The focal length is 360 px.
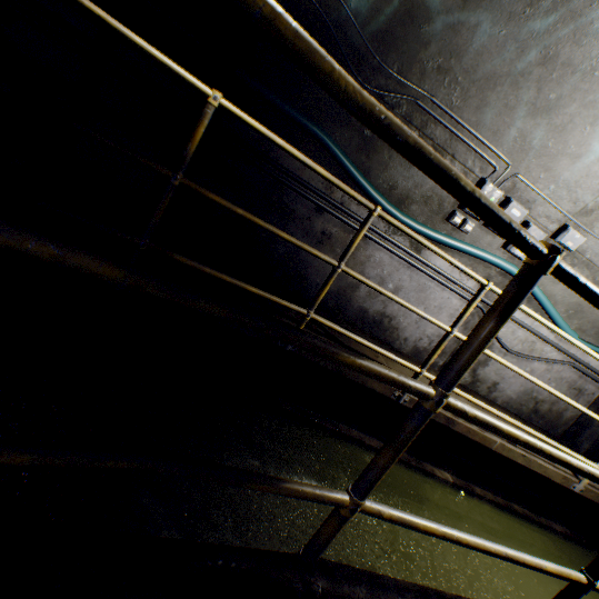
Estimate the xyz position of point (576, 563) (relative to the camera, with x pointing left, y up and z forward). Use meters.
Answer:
(-3.31, -3.15, 4.29)

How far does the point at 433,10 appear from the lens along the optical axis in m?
3.01

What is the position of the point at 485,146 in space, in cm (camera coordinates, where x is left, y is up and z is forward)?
(-202, 167, 379)

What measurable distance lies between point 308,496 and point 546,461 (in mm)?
4113

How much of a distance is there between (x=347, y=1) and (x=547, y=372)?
17.3ft

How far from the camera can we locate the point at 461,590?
9.81ft

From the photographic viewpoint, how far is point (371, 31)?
3132mm

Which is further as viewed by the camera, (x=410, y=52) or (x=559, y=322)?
(x=559, y=322)

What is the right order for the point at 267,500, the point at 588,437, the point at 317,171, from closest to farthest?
the point at 317,171 → the point at 267,500 → the point at 588,437

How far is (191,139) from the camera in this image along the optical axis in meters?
2.04

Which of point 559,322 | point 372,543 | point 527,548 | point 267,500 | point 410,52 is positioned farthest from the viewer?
point 559,322

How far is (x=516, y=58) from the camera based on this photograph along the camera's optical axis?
126 inches

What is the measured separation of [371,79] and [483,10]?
1.03 metres

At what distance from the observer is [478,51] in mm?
3209

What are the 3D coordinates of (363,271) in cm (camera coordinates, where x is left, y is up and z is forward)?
(-80, 35, 434)

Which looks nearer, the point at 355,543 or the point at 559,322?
the point at 355,543

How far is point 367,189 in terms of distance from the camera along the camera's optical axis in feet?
12.5

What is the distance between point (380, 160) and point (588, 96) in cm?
197

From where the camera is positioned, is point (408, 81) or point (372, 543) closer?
point (372, 543)

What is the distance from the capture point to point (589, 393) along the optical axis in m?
5.33

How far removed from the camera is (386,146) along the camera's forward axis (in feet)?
12.4

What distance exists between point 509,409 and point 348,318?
2.96 m

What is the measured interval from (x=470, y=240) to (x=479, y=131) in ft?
4.06
